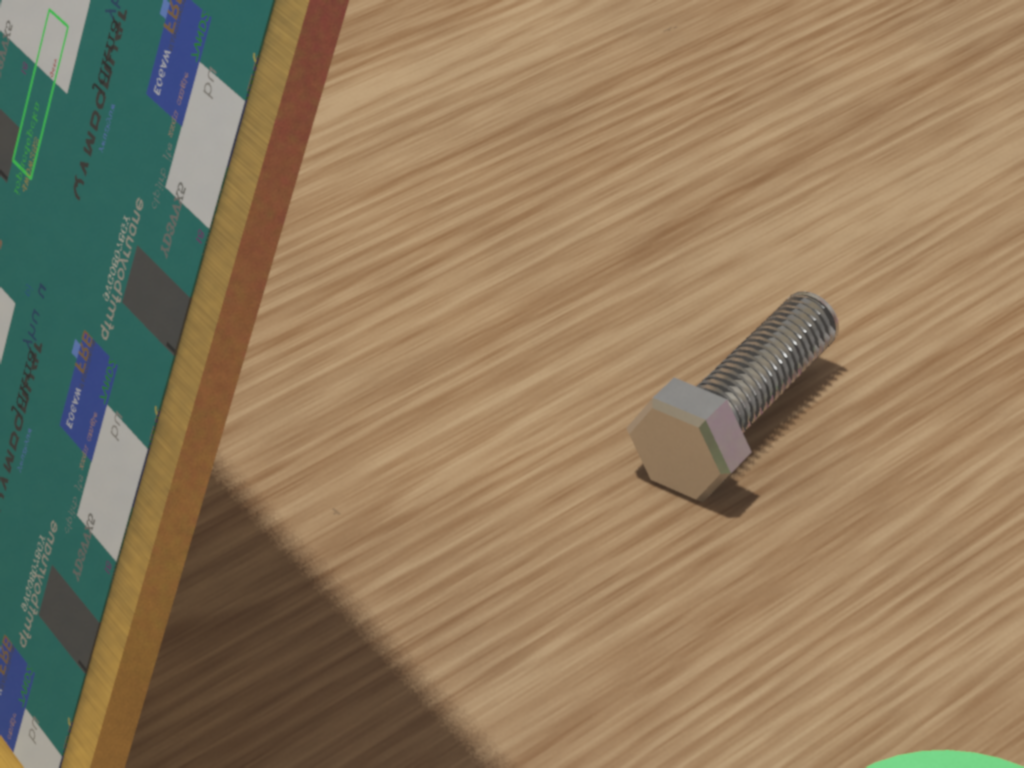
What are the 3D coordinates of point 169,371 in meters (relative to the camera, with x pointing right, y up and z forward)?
(-0.062, 0.002, 0.454)

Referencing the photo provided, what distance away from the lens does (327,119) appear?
0.724 meters

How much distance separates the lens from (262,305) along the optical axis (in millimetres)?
655

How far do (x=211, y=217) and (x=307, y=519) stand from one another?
15.9cm

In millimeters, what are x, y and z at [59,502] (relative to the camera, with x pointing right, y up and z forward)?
(-87, -23, 487)

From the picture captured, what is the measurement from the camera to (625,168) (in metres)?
0.701

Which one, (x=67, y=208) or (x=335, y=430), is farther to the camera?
(x=335, y=430)

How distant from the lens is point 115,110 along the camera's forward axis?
1.526ft

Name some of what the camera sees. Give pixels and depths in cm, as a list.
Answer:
- bolt (731, 398): 59.3 cm

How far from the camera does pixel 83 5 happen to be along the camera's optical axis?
0.472 metres

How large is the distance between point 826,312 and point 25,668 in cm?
22.2

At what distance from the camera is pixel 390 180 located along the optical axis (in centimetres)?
69.9

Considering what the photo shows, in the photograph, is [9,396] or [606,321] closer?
[9,396]

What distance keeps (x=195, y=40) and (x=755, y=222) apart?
266mm

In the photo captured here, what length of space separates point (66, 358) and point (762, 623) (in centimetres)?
17.0

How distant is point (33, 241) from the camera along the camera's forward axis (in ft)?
1.609

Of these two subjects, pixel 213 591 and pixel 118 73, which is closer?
pixel 118 73

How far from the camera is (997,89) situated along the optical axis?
729 mm
